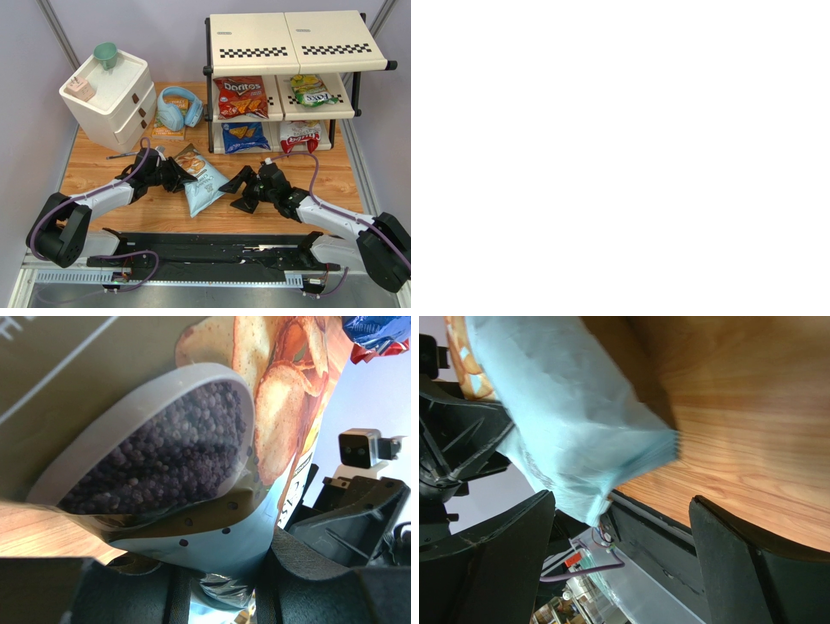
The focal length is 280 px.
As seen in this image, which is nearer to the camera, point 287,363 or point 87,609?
point 87,609

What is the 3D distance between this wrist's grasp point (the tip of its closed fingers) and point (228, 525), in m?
0.077

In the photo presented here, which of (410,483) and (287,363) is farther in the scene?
(410,483)

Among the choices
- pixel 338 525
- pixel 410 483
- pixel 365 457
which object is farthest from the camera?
pixel 410 483

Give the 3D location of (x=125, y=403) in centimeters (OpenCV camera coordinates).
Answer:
(-1.5, -1.3, 5.5)

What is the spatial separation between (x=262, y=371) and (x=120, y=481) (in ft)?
0.142

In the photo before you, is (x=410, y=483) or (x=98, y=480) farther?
(x=410, y=483)

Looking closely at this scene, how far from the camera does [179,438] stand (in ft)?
0.202

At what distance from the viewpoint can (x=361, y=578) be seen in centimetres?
3.3

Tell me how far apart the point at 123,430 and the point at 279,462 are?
44mm

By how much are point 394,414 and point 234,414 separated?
30.10 inches

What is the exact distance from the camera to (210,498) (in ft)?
0.238

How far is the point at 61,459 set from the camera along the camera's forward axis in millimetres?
55

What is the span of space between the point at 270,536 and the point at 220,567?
0.060ft

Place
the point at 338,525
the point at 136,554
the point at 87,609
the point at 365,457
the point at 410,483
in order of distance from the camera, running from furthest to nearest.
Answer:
1. the point at 410,483
2. the point at 365,457
3. the point at 338,525
4. the point at 136,554
5. the point at 87,609

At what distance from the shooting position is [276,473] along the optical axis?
0.261ft

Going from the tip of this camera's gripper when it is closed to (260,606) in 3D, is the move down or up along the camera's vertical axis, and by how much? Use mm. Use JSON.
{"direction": "down", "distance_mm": 28}

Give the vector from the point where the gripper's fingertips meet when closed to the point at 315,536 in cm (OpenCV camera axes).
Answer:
(7.9, 3.3, 7.1)

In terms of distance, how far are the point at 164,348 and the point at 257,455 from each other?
3.6 centimetres

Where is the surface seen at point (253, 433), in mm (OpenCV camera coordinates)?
(13, -10, 72)

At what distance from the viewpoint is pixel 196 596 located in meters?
0.104

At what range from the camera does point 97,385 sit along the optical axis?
5.1 cm

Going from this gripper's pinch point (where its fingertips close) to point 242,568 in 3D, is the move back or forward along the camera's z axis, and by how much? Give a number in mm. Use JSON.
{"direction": "back", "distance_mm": 61}

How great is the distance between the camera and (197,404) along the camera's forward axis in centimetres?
6.1

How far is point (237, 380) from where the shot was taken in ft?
0.213

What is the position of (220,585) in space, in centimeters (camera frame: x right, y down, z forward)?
(0.5, 4.0, 9.5)

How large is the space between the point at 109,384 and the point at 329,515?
0.220 metres
